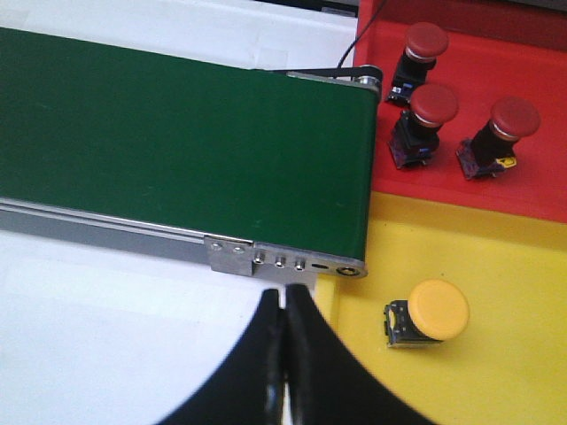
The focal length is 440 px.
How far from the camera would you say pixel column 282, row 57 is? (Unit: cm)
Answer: 46.2 cm
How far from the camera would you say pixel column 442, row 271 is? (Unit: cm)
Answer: 36.6 cm
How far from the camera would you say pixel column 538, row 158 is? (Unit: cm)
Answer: 42.4 cm
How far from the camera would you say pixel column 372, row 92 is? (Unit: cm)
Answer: 36.2 cm
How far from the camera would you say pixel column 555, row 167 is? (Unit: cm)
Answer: 42.0 cm
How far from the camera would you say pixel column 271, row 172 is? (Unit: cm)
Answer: 32.0 cm
